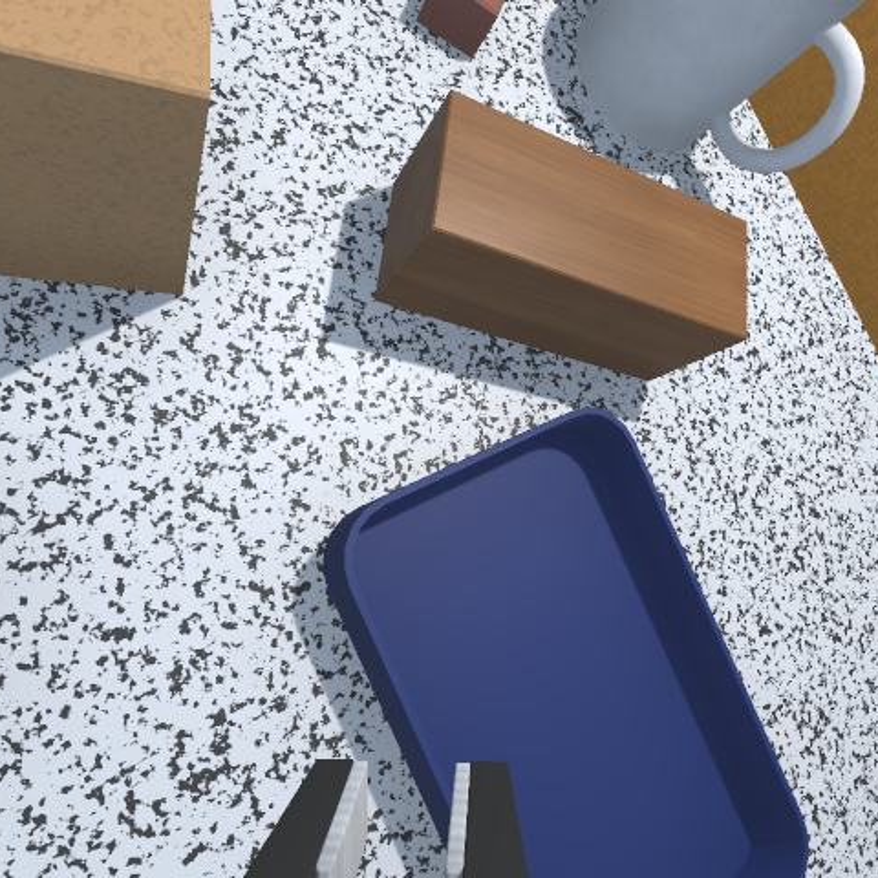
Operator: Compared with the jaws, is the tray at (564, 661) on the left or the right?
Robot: right
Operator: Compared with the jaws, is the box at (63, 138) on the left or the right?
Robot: left
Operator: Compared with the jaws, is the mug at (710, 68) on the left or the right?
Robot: right
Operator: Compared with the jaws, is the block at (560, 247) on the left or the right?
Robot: right
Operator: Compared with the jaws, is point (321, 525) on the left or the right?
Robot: left
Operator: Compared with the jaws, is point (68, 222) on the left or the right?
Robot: left
